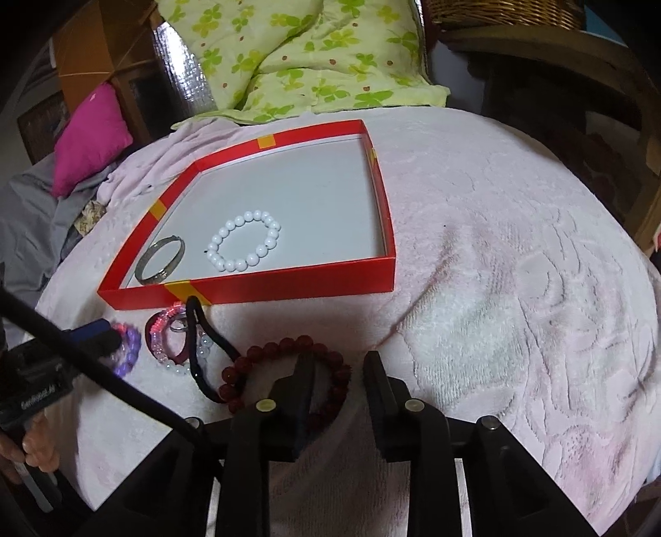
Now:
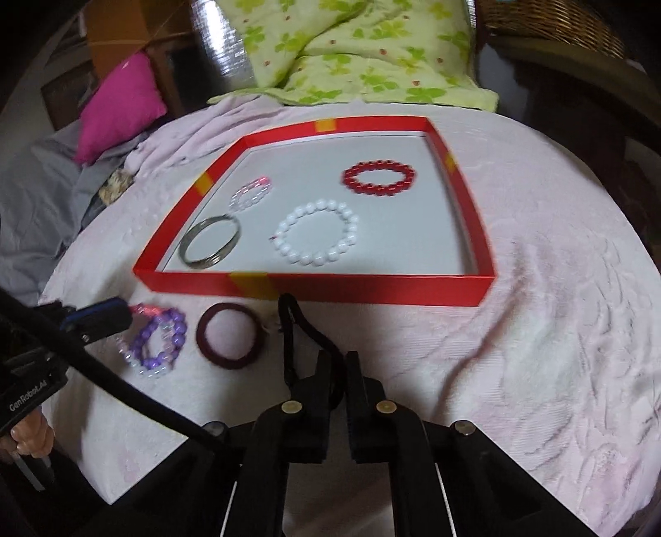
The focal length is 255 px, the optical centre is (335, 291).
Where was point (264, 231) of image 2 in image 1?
[200, 247]
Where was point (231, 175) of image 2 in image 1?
[183, 199]
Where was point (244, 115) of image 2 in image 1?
[200, 140]
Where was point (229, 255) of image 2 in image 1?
[174, 271]
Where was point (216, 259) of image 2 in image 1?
[163, 275]
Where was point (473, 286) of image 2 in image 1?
[373, 270]
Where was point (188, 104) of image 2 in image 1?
[153, 131]
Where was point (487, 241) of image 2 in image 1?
[390, 224]
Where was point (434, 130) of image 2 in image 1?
[366, 130]
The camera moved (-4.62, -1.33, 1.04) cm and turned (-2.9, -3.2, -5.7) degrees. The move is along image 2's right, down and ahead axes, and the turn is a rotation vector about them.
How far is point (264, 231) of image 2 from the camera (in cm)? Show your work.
Match in image 1: (200, 247)
Lens distortion: too large to triangulate
Estimated depth ≈ 20.1 cm
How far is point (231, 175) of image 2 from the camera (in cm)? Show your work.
Match in image 1: (183, 199)
Lens distortion: too large to triangulate
Estimated depth ≈ 28.5 cm
